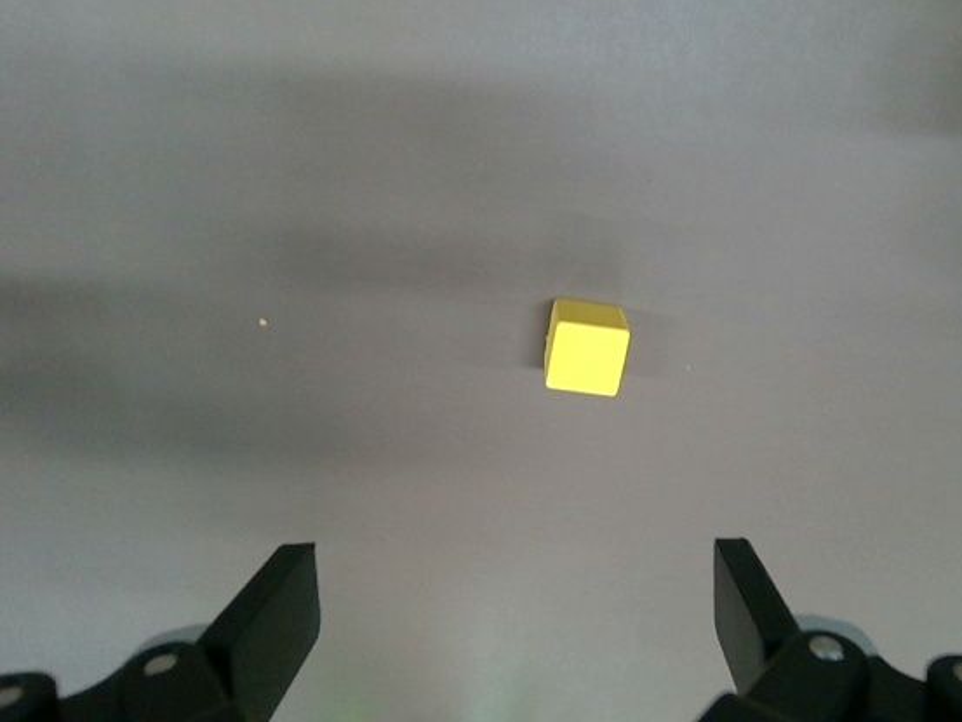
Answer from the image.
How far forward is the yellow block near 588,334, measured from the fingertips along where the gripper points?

28.3 centimeters

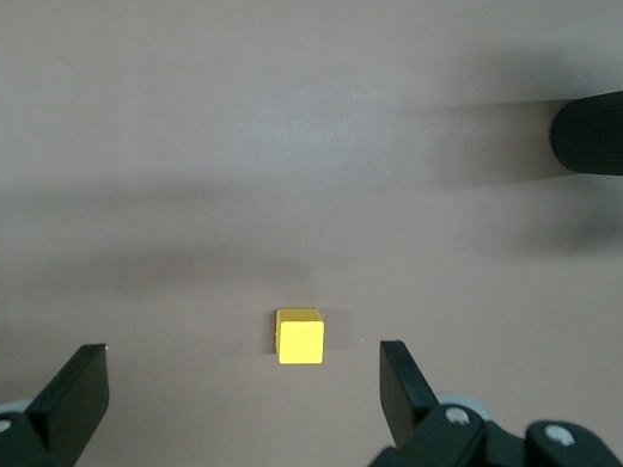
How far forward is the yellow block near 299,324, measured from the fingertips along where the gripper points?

34.3 centimeters

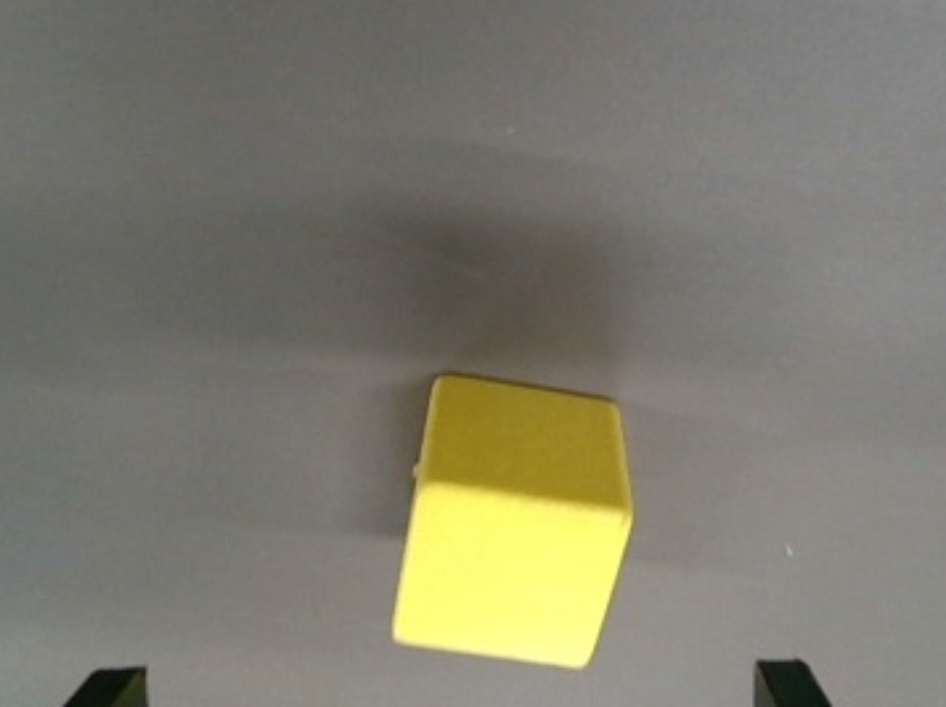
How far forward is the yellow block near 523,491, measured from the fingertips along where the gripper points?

7.1 centimeters

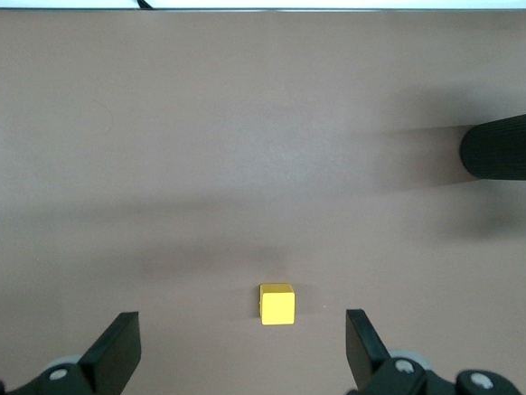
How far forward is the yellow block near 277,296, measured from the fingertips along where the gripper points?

35.3 centimeters

